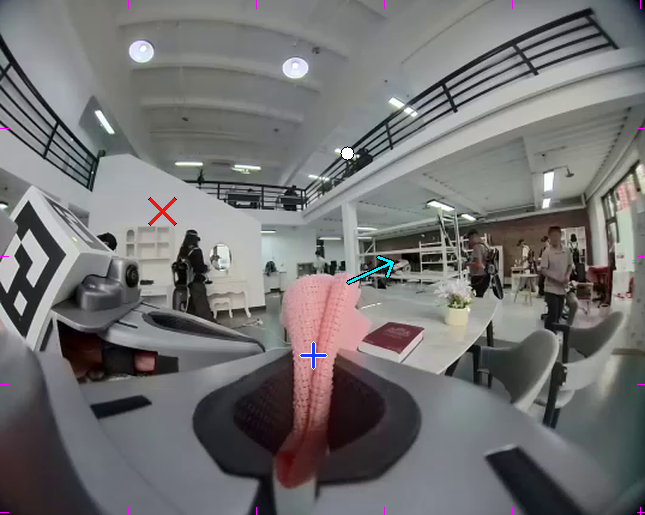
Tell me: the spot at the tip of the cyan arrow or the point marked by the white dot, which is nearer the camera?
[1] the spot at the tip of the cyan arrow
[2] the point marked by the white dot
[1]
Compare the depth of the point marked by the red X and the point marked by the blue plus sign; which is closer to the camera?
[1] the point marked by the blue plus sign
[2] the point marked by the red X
[1]
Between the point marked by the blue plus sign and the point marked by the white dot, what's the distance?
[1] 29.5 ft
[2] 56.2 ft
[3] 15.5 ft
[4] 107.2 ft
[3]
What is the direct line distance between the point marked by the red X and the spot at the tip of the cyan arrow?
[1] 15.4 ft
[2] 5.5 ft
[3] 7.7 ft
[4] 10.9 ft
[1]
